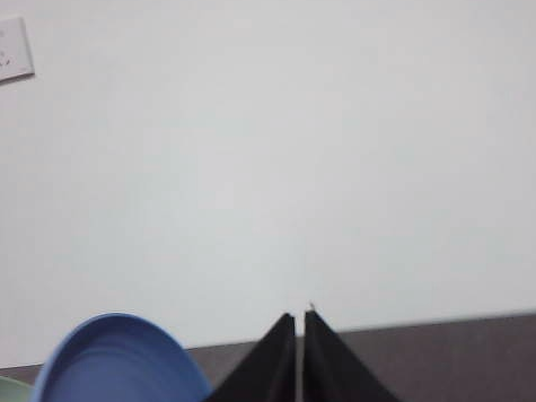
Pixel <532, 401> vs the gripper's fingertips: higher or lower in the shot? Lower
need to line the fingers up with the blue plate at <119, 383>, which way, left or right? Left
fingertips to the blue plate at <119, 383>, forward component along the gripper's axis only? 17.1 centimetres
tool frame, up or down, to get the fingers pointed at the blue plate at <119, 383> Down
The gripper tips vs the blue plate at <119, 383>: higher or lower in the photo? Higher
